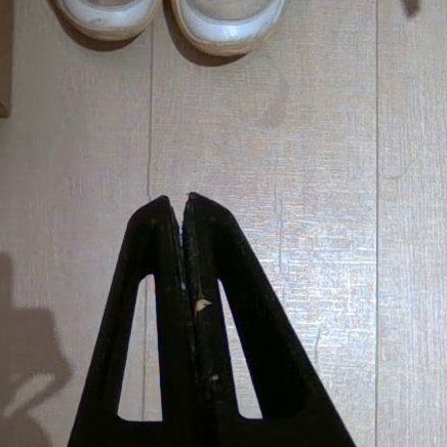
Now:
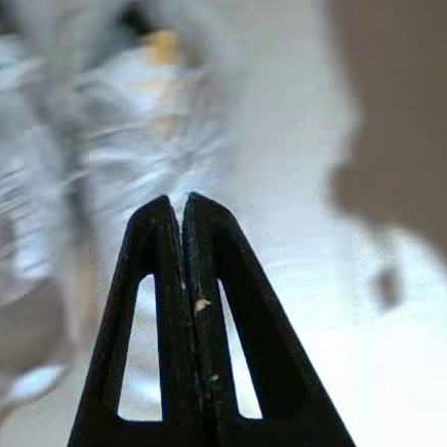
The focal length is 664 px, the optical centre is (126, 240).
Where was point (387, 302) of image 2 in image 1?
[411, 11]
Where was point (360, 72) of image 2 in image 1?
out of view
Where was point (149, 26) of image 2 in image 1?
out of view
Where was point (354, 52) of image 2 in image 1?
out of view
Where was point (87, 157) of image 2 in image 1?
out of view
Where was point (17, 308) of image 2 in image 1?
out of view
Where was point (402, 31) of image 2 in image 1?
out of view
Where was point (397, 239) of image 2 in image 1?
out of view
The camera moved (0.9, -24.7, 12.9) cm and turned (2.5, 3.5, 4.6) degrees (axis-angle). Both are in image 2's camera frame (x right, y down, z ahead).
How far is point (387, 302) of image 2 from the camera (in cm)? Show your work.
In image 1: (411, 11)
Lens distortion: small
With the camera's turn undone = (411, 11) rotated by (-2.5, -3.5, -4.6) degrees = (343, 28)
Parallax in y = 28 − 302 = -274 px
Pixels from centre = 28 − 240 = -212 px
Depth = (focal length × move down − pixels from centre × move ahead) ÷ parallax = (664 × (-24.7) − (-212) × 12.9) ÷ (-274) = (-16400.8 − (-2734.8)) ÷ (-274) = -13666 ÷ (-274) = 49.9 cm
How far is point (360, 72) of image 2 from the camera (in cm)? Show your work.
In image 1: out of view, so can't triangulate
Depth by eye ≈ 50.5 cm
